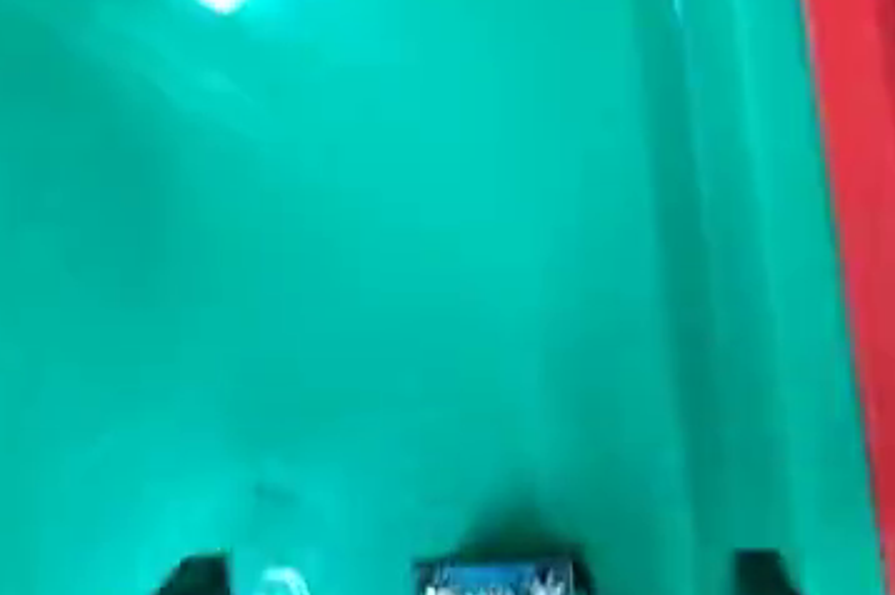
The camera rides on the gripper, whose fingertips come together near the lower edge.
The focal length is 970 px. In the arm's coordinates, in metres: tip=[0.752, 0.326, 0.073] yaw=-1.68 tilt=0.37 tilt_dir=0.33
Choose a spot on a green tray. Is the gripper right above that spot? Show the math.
Green tray: at (293, 203)
Where the gripper would land: (552, 535)
Gap right in the image ≈ -0.064 m
Gap up in the image ≈ 0.079 m
Image right, in the arm's axes = (cos(yaw), sin(yaw)) = (cos(-1.68), sin(-1.68)) = (-0.109, -0.994)
Image up, in the arm's axes = (-sin(yaw), cos(yaw)) = (0.994, -0.109)
Move = gap right × image right + gap up × image up = -0.064 × (-0.109, -0.994) + 0.079 × (0.994, -0.109) = (0.086, 0.055) m
Target = tip + move = (0.752, 0.326) + (0.086, 0.055) = (0.838, 0.381) m
Length of the move = √(0.086² + 0.055²) = 0.102 m
Lined up (within 0.02 m)? 0.102 ≥ 0.02, so no
